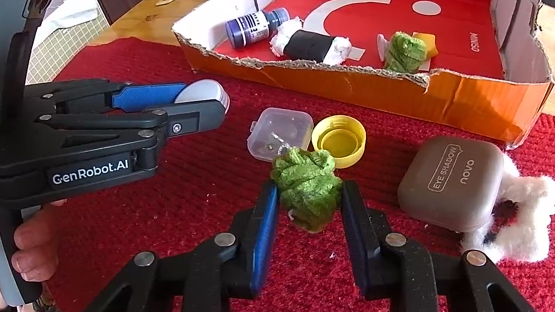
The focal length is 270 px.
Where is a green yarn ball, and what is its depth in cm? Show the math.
Pixel: (306, 186)
Endpoints: (293, 147), (326, 224)
Size in the image = sqrt((326 - 293)**2 + (224 - 147)**2) = 84 px
Physical size ~ 3.6 cm
Distance = focal length * physical size / size in the image = 270 * 3.6 / 84 = 11.6 cm
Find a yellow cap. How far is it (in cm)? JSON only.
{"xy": [339, 142], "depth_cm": 15.9}
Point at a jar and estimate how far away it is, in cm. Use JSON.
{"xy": [205, 92], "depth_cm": 16.9}
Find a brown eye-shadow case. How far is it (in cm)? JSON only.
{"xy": [452, 184], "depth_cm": 10.8}
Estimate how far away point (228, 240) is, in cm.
7.6
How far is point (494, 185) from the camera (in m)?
0.099
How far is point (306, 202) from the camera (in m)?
0.105
